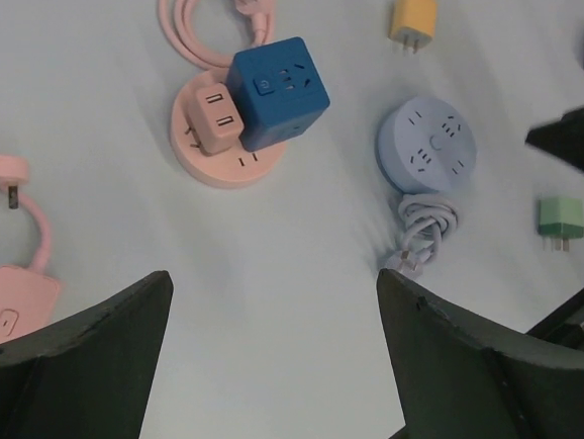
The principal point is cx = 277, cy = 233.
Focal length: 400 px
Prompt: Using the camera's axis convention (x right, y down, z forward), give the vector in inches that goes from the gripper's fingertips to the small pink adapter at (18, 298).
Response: (-7.1, 1.1, 4.9)

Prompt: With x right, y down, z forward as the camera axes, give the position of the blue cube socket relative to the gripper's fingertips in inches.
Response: (0.0, -4.9, 5.2)

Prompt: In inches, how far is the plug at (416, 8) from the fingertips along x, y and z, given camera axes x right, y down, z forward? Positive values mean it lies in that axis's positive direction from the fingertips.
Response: (5.8, -9.9, 10.1)

